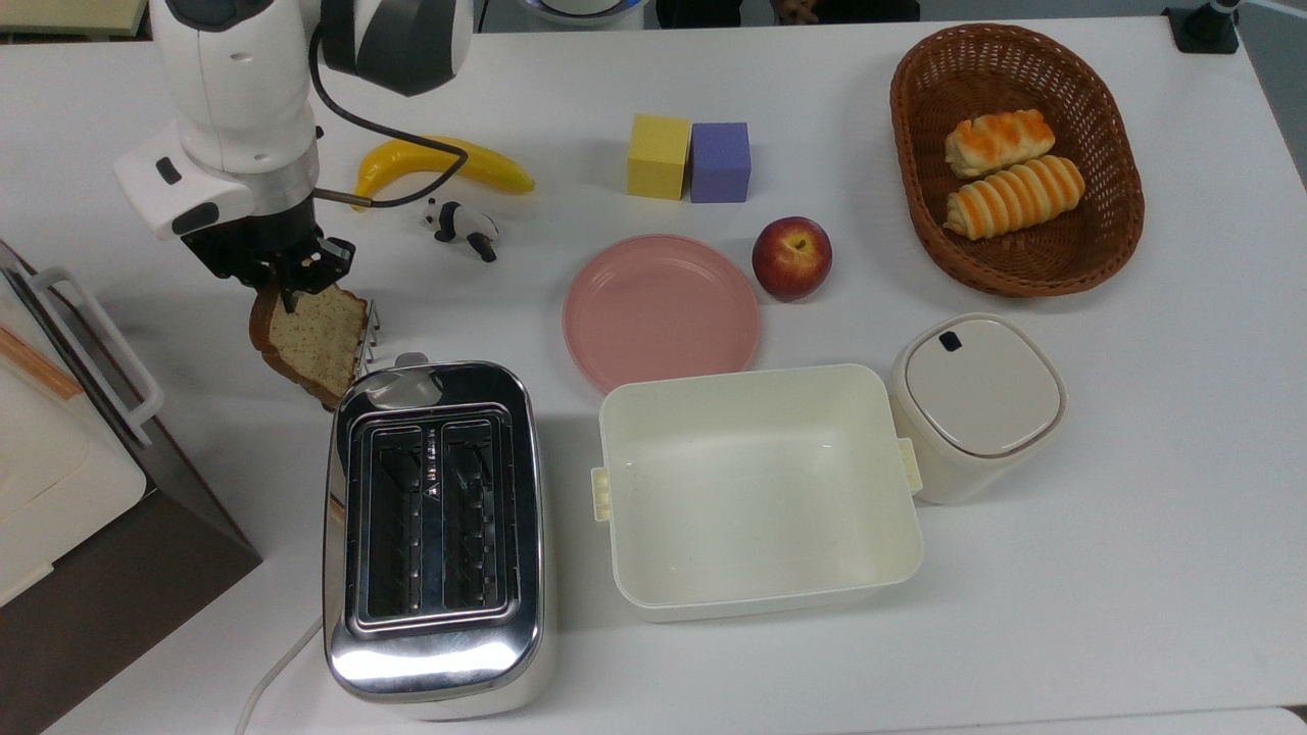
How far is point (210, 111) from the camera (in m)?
0.552
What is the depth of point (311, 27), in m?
0.594
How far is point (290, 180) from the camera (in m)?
0.627
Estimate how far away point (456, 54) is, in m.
0.624
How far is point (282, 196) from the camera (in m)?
0.636
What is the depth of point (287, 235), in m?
0.686
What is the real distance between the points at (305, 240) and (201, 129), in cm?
15.4
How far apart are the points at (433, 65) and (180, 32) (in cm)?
16.0
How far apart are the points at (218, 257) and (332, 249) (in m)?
0.096
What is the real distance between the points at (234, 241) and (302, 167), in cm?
9.9
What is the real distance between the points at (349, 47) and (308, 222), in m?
0.155
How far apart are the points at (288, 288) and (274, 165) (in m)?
0.193
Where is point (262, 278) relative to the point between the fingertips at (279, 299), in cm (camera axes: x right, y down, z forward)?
0.0, -1.6, -3.4
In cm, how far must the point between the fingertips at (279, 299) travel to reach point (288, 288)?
4.9
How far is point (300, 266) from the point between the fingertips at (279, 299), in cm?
5.4
